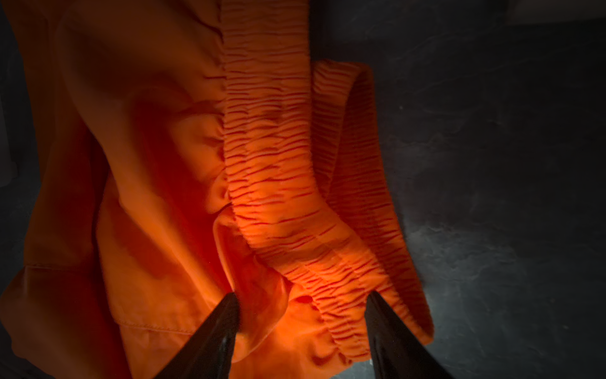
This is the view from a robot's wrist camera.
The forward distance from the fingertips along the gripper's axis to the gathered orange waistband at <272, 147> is 3.5 centimetres.
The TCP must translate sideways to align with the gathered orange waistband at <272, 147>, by 1.1 centimetres to the left.
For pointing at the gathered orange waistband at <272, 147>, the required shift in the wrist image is up.
